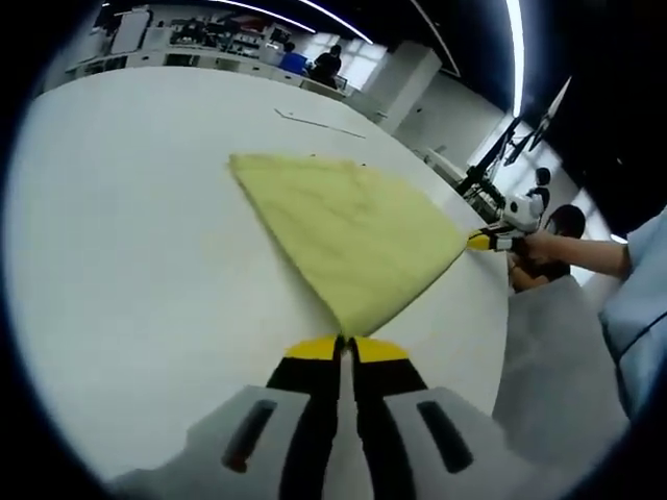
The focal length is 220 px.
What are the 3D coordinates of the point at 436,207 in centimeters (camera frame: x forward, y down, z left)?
(43.6, -8.0, -19.9)

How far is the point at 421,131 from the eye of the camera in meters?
4.292

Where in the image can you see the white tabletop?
[136, 271]

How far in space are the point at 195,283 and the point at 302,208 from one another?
0.121 metres

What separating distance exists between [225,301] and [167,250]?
2.11 inches

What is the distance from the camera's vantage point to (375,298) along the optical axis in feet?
0.550

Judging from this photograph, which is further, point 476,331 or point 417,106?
point 417,106

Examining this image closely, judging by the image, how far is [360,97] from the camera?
2.519m

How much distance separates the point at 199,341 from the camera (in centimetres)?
8.7

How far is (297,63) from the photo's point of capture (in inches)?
71.47

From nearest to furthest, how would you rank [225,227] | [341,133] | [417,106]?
[225,227]
[341,133]
[417,106]

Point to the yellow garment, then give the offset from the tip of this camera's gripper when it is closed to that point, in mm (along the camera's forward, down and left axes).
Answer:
(349, 234), offset (88, -61, -9)

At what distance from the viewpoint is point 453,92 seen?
11.748 feet

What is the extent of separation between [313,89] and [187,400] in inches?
116.14

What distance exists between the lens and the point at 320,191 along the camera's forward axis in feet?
0.783

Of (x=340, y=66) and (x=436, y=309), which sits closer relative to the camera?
(x=436, y=309)

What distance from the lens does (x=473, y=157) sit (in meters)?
3.783

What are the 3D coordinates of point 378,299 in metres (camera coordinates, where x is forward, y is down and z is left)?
(0.169, 0.043, -0.028)

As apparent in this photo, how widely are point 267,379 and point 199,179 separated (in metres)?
0.173
